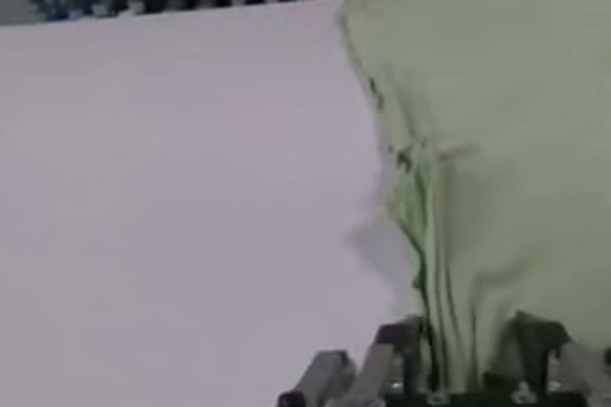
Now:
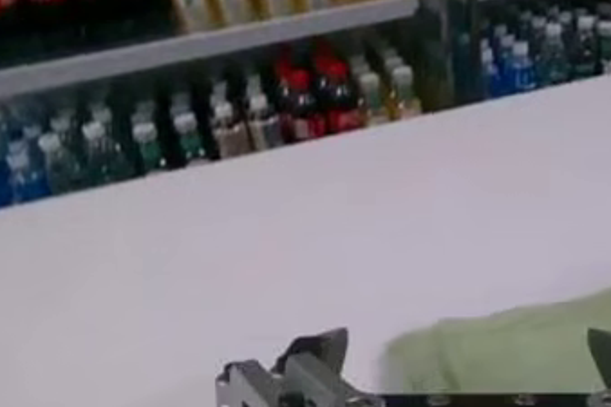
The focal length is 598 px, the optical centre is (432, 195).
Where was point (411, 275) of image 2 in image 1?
[305, 80]
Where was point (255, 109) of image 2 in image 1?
hidden
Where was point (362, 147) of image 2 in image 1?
[308, 11]
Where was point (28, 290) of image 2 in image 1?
[48, 67]
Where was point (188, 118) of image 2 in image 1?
hidden
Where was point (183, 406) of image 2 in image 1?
[133, 126]
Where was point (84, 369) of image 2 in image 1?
[76, 106]
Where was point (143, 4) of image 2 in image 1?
out of view
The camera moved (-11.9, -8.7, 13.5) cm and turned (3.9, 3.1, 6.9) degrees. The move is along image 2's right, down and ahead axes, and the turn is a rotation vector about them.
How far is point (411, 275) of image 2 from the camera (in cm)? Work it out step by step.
Same point in image 1: (305, 80)
Lens distortion: small
With the camera's turn undone = (305, 80) rotated by (-3.9, -3.1, -6.9) degrees = (262, 138)
Shift in x = 262 - 411 = -149 px
Pixels from centre = 262 - 432 = -170 px
Depth = (focal length * move right - pixels from centre * move ahead) / shift = (598 * (-11.9) - (-170) * 13.5) / (-149) = (-7116.2 - (-2295)) / (-149) = -4821.2 / (-149) = 32.4 cm
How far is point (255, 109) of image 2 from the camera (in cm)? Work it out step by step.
Same point in image 1: hidden, so can't triangulate
Estimated depth: about 116.3 cm
